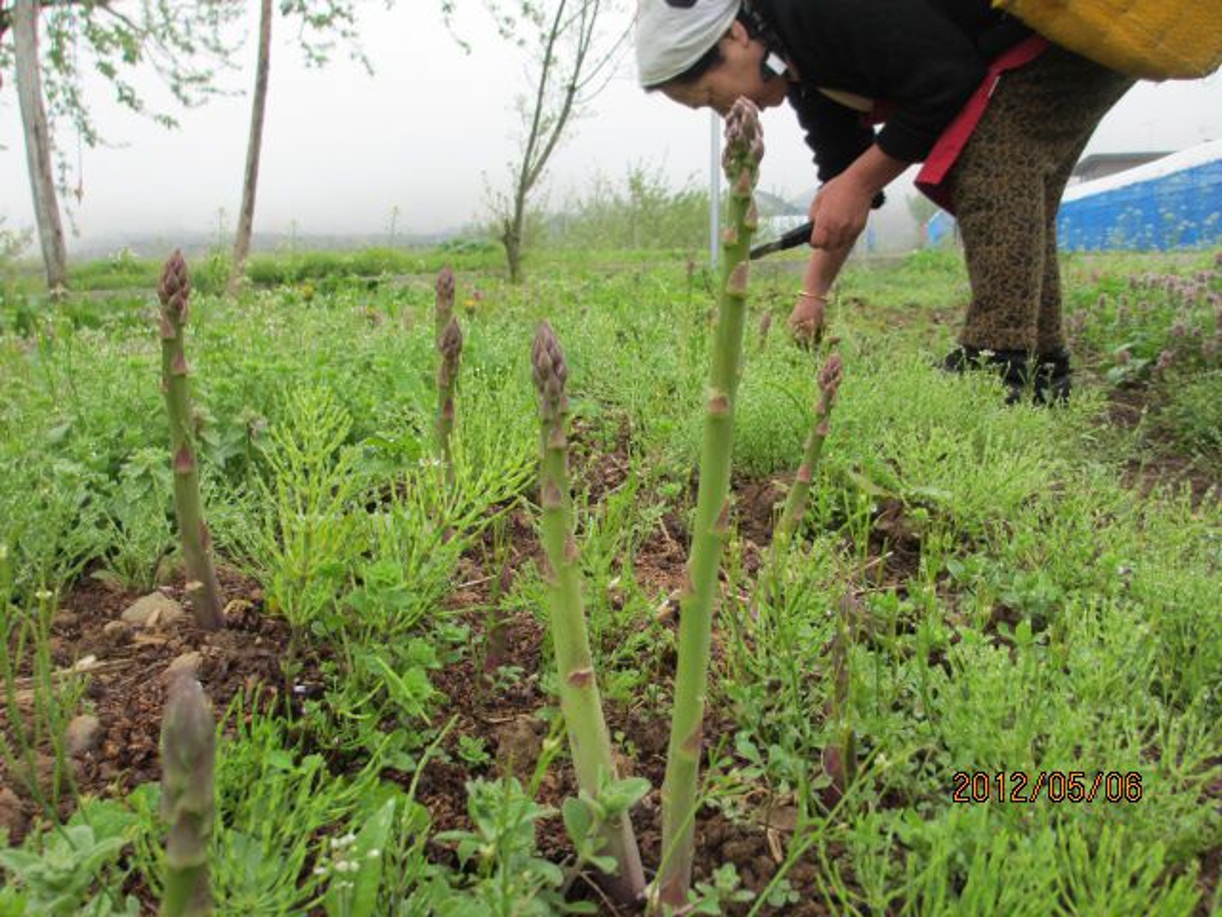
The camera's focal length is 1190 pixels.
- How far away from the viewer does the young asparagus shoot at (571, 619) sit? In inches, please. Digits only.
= 15.8
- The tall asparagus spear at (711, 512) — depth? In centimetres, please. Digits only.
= 38.2
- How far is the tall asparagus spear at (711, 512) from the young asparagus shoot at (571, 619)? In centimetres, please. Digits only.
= 6.2
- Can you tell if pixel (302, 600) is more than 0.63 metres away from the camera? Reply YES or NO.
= NO
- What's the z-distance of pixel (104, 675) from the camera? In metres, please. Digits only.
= 0.489
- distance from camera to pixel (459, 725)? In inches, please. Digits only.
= 18.9
